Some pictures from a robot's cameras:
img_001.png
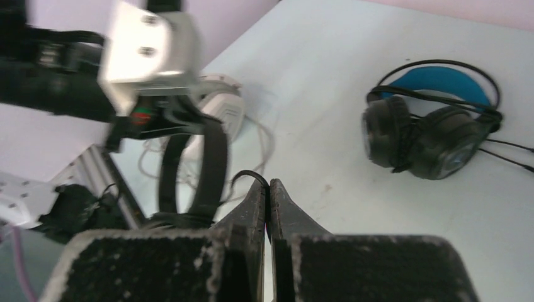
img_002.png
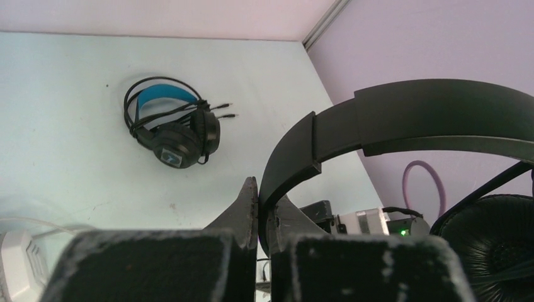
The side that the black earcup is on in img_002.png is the left.
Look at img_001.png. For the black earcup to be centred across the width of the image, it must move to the left.
